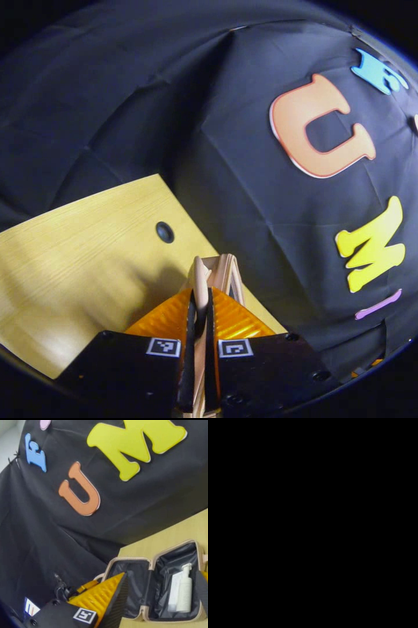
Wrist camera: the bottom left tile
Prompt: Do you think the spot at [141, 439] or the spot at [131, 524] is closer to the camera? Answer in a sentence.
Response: Weighing the spot at [141, 439] against the spot at [131, 524] for camera distance, the nearer is the spot at [141, 439].

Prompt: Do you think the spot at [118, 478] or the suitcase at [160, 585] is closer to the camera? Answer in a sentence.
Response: Weighing the spot at [118, 478] against the suitcase at [160, 585] for camera distance, the nearer is the suitcase at [160, 585].

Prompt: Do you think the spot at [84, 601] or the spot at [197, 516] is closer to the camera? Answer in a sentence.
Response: Weighing the spot at [84, 601] against the spot at [197, 516] for camera distance, the nearer is the spot at [84, 601].

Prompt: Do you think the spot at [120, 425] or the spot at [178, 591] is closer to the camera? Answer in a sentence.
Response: Weighing the spot at [120, 425] against the spot at [178, 591] for camera distance, the nearer is the spot at [178, 591].

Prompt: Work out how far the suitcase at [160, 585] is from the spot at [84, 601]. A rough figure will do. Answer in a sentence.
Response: distance from the suitcase at [160, 585] to the spot at [84, 601] is roughly 54 centimetres

